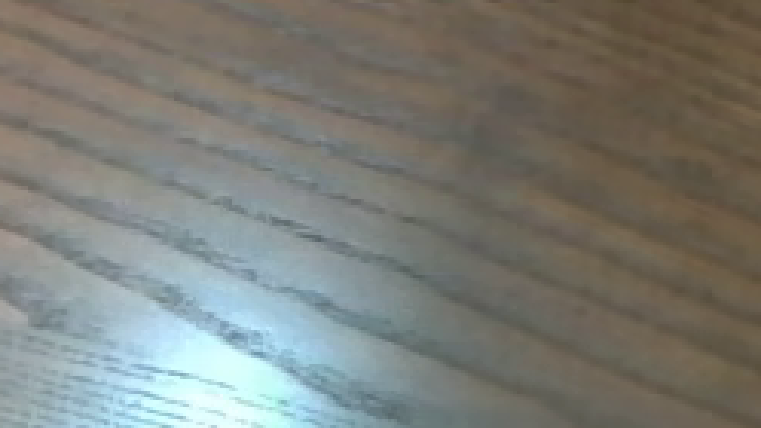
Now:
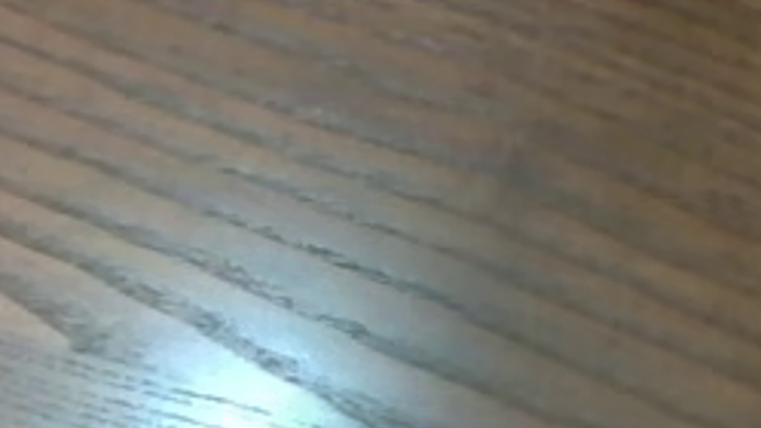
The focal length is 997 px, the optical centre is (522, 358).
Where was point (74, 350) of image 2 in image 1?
[32, 326]
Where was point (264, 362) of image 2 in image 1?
[228, 336]
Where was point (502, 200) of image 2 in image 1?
[467, 168]
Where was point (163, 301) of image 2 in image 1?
[123, 274]
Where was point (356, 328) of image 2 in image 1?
[321, 301]
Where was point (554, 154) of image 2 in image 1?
[519, 121]
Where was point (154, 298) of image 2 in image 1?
[114, 271]
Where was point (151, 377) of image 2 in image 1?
[112, 353]
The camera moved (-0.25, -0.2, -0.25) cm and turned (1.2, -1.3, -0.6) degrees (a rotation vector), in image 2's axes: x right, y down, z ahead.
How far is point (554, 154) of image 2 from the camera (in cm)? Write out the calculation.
In image 1: (519, 121)
Lens distortion: small
Without the rotation = (519, 121) rotated by (-1.2, 1.3, 0.6) degrees = (544, 143)
Parallax in y = 143 − 154 = -11 px
Pixels from centre = 143 − 358 = -215 px
Depth = (focal length × move down − pixels from centre × move ahead) ÷ parallax = (997 × (-0.2) − (-215) × (-0.25)) ÷ (-11) = (-199.4 − 53.75) ÷ (-11) = -253.15 ÷ (-11) = 23.0 cm
